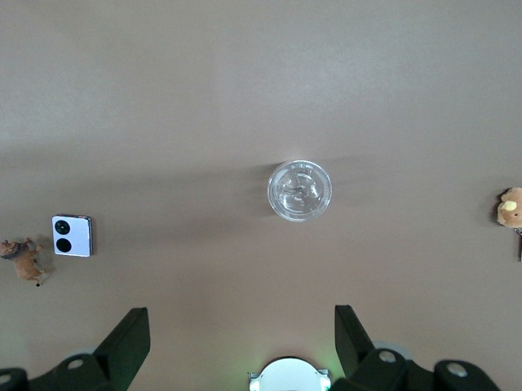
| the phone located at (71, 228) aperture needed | 7.9 centimetres |
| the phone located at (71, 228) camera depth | 63.6 centimetres |
